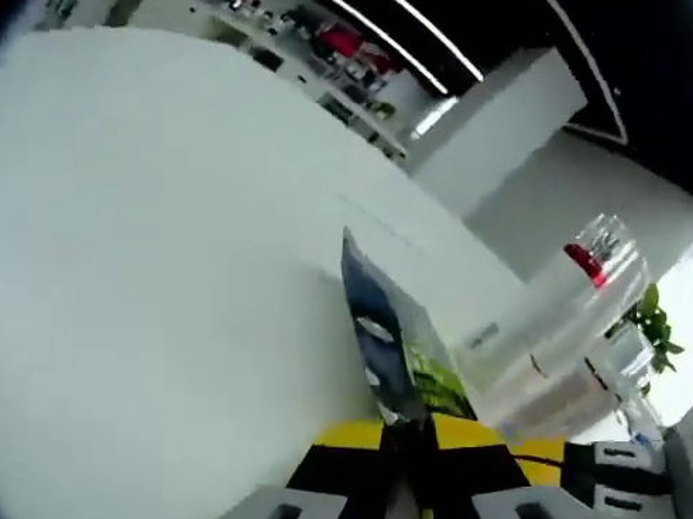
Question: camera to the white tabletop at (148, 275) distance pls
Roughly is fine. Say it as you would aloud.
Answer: ninety-nine millimetres

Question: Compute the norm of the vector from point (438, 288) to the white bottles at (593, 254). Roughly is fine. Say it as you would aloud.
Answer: one hundred seventy-one millimetres

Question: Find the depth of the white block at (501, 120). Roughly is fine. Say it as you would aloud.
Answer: two thousand two hundred fifty-three millimetres

